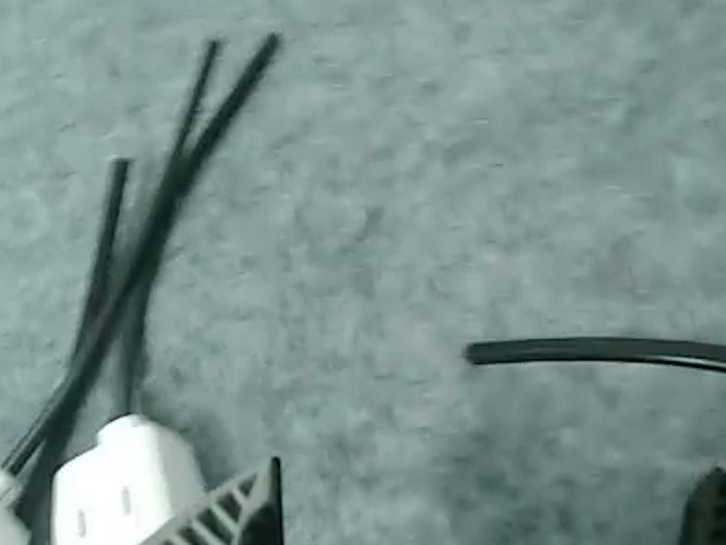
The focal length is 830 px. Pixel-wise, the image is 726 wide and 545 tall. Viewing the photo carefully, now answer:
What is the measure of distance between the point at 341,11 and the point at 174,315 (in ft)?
0.316

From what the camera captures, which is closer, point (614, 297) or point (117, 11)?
point (614, 297)

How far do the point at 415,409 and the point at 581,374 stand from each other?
3.5 cm

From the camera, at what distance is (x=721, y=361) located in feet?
0.509

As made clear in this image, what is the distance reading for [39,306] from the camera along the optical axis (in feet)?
0.756

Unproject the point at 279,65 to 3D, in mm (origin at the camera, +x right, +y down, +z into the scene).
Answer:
(-23, -57, 237)

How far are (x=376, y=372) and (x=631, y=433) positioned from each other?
0.055 m

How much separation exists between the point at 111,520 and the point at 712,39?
0.166 m

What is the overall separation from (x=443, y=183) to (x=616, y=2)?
0.059 meters

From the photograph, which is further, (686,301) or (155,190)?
(155,190)

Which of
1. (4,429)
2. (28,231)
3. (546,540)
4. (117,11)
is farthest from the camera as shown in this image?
(117,11)

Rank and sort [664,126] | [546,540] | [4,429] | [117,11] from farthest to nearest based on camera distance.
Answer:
[117,11]
[4,429]
[664,126]
[546,540]

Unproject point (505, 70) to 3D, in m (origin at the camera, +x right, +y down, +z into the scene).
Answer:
(0.035, -0.049, 0.207)

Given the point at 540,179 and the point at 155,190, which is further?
the point at 155,190

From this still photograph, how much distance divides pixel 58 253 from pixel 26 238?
0.048 feet

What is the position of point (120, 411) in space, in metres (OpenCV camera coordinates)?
(-0.058, 0.033, 0.197)

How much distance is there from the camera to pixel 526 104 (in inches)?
7.88

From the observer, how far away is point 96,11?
0.280 metres

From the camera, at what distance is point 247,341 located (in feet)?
0.654

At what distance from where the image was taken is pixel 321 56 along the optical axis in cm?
23.2

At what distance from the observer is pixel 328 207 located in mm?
208

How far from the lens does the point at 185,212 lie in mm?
226

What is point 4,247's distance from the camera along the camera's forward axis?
0.247 meters
